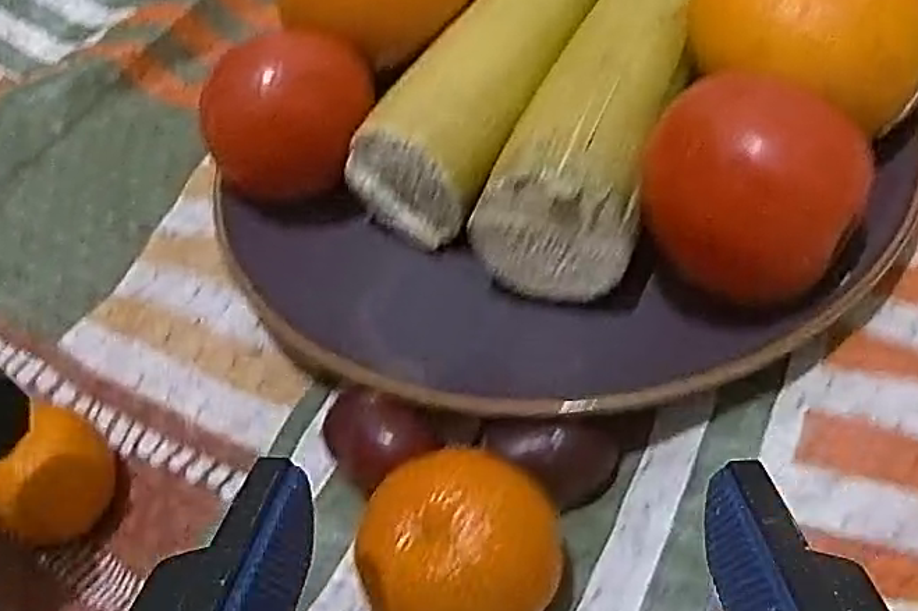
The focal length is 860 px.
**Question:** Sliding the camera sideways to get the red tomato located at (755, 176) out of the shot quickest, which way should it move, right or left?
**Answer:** left

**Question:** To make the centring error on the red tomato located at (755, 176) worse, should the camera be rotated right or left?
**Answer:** left

